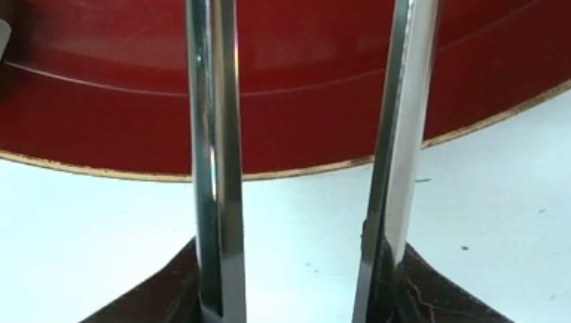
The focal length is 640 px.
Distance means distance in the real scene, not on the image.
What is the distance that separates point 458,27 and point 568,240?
95mm

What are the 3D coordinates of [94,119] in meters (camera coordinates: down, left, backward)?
(-0.011, 0.049, -0.168)

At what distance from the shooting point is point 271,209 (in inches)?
8.10

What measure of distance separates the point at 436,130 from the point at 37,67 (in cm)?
10.4

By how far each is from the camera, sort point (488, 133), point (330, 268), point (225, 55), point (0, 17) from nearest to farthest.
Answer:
point (225, 55), point (0, 17), point (488, 133), point (330, 268)

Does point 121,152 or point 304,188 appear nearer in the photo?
point 121,152

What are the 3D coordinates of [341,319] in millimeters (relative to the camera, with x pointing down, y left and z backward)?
(59, -21, -240)

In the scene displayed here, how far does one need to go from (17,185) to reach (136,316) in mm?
129

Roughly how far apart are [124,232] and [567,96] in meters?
0.14

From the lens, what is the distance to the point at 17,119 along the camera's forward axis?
163 mm

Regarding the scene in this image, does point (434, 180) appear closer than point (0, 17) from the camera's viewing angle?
No

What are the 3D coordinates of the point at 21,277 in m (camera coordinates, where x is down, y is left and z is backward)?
(0.041, 0.092, -0.228)

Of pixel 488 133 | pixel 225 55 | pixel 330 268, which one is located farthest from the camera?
pixel 330 268

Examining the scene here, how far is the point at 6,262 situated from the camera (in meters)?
0.22

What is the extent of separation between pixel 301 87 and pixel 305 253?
69 millimetres

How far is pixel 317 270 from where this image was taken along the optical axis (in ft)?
0.73

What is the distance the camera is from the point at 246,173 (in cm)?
16.1

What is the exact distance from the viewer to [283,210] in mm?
206

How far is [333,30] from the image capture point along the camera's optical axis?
0.16 metres

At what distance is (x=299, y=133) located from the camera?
16.5 cm

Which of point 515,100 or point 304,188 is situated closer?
point 515,100

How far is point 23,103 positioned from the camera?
16.5 centimetres

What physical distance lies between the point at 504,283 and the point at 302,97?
111 millimetres
